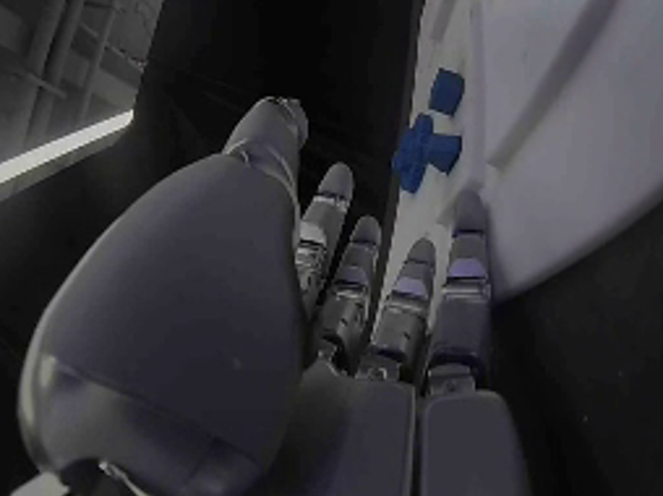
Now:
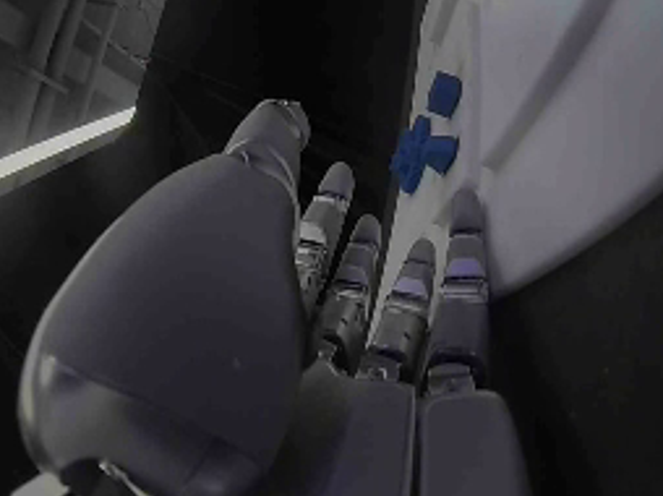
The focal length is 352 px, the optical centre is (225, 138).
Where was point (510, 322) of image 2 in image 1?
[514, 323]
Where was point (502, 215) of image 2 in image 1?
[506, 215]
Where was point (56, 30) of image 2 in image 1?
[53, 34]
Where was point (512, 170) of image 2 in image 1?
[519, 169]
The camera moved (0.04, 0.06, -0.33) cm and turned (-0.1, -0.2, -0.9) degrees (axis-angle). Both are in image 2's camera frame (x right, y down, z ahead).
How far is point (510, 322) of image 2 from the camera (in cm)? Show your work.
In image 1: (514, 323)
Lens distortion: too large to triangulate
Depth by eye ≈ 8.0 cm
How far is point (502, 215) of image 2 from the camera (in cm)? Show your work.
In image 1: (506, 215)
Lens distortion: too large to triangulate
Depth by eye ≈ 9.6 cm
